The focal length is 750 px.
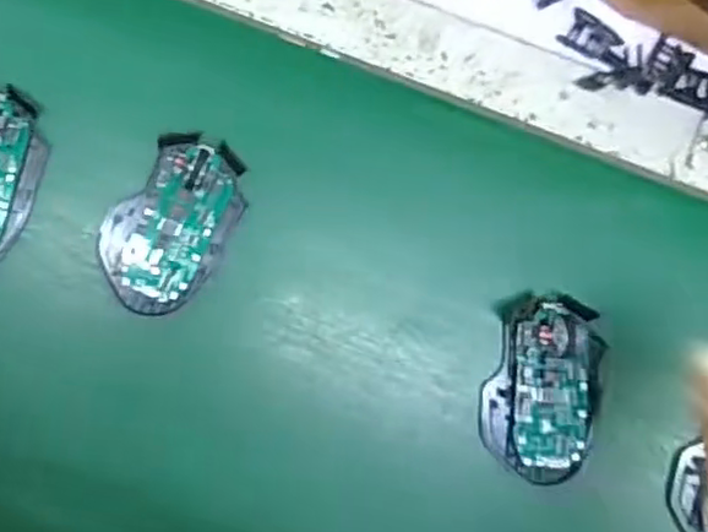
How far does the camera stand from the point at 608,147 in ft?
1.72

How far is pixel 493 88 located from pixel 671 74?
0.385 feet

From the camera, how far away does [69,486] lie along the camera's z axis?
18.58 inches

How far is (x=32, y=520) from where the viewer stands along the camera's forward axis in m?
0.47

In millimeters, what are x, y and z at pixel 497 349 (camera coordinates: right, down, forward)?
(87, 51, 516)

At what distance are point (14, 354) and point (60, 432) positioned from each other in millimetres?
59

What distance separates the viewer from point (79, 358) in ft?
1.55

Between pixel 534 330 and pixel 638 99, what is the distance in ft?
0.55

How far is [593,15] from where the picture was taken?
0.51 m

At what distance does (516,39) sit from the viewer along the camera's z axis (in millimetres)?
507

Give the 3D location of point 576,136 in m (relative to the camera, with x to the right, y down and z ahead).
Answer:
(0.140, -0.086, 0.516)

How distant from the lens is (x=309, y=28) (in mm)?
473

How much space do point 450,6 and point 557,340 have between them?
0.22m

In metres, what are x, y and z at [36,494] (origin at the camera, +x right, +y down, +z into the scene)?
(-0.202, 0.145, 0.464)

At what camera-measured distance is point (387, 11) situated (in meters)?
0.49

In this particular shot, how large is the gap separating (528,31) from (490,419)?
0.25 m

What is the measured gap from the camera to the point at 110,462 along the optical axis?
484 millimetres
